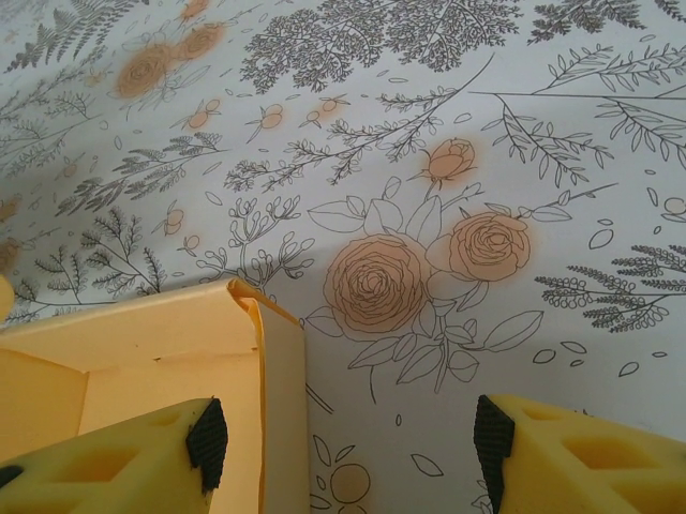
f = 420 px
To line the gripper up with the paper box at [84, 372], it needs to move 4.4 in to the left.
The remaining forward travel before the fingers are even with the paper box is 2.8 in.
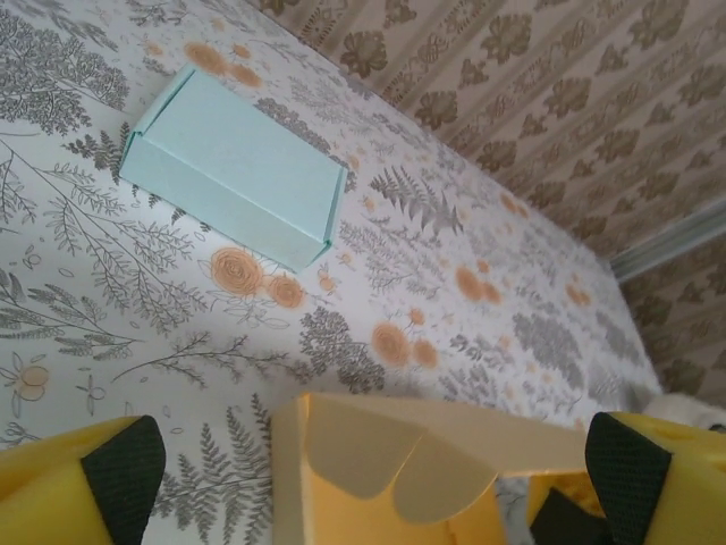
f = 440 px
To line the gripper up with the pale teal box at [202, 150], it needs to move 4.6 in to the left.
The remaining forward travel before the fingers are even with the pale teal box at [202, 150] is 9.6 in.
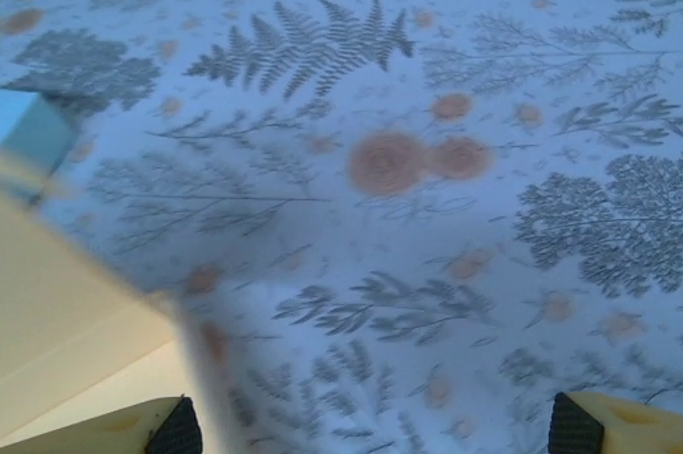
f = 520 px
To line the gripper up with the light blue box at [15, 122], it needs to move 8.0 in to the left.
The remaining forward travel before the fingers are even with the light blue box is 8.7 in.
